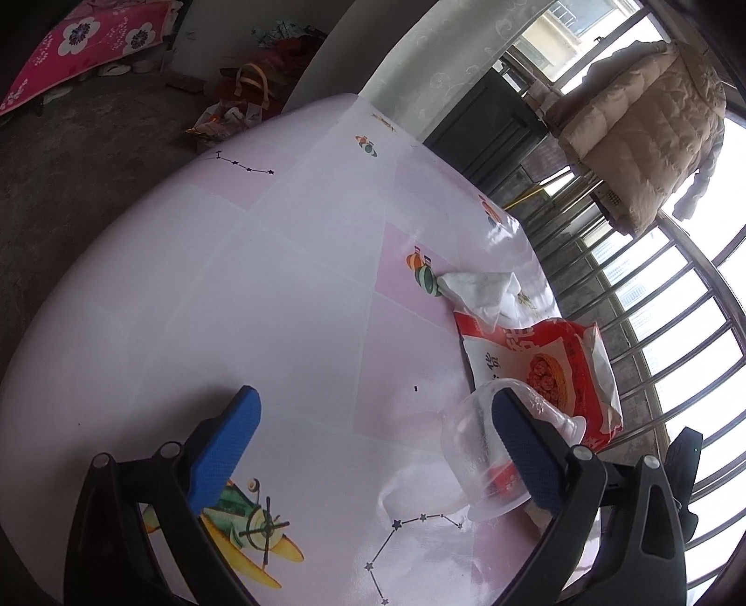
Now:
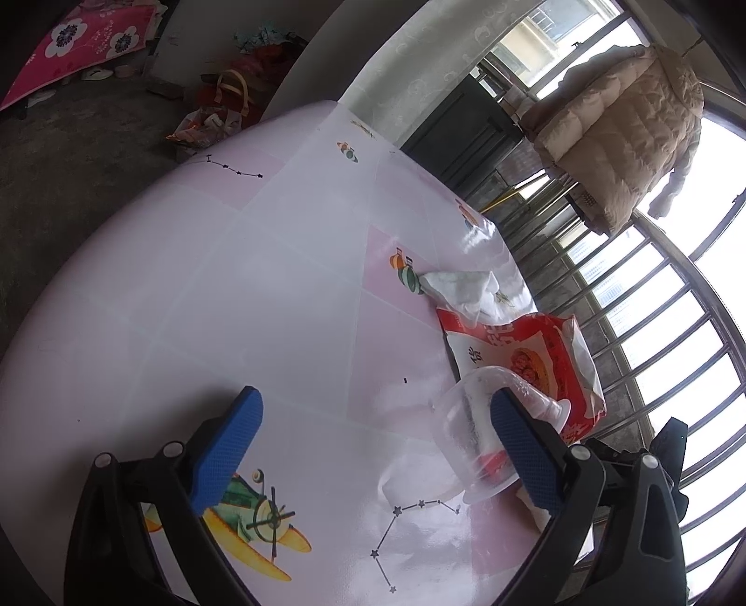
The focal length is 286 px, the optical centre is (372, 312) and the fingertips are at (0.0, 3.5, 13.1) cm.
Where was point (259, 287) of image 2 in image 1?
[265, 290]
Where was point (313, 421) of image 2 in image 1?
[314, 430]
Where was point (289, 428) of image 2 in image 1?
[289, 437]
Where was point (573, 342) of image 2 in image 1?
[594, 353]
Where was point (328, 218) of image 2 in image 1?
[342, 217]
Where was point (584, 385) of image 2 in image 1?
[602, 398]
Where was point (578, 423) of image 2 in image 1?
[593, 437]
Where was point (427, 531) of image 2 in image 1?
[427, 545]
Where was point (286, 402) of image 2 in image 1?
[287, 409]
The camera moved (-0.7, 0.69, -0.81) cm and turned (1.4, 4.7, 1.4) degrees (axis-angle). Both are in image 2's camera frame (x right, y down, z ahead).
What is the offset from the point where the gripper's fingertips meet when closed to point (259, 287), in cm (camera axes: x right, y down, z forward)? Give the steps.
In image 1: (265, 290)
Lens distortion: small
Corrected for the turn = (265, 290) rotated by (-1.4, -4.7, -1.4) degrees = (237, 299)
Disparity in x = 237 - 259 = -22 px
Pixels from centre = 237 - 372 = -135 px
Depth = (focal length · move right - pixels from centre · move ahead) / disparity = (286 · (-0.7) - (-135) · (-0.81)) / (-22) = (-200.2 - 109.35) / (-22) = -309.55 / (-22) = 14.1 cm
Right of the camera ≈ -5.8 cm
Down from the camera ≈ -1.3 cm
From the fingertips = (right, down, depth) - fingertips = (-5.8, -1.3, 14.1) - (0.0, 3.5, 13.1) = (-5.8, -4.8, 1.0) cm
Between the fingers? no
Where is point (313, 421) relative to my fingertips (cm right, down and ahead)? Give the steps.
In image 1: (314, 430)
Lens distortion: small
Corrected for the turn = (314, 430) rotated by (-1.4, -4.7, -1.4) degrees = (291, 442)
Disparity in x = 291 - 313 = -22 px
Pixels from centre = 291 - 372 = -81 px
Depth = (focal length · move right - pixels from centre · move ahead) / disparity = (286 · (-0.7) - (-81) · (-0.81)) / (-22) = (-200.2 - 65.61) / (-22) = -265.81 / (-22) = 12.1 cm
Right of the camera ≈ -2.7 cm
Down from the camera ≈ 4.9 cm
From the fingertips = (right, down, depth) - fingertips = (-2.7, 4.9, 12.1) - (0.0, 3.5, 13.1) = (-2.7, 1.4, -1.0) cm
Between the fingers? maybe
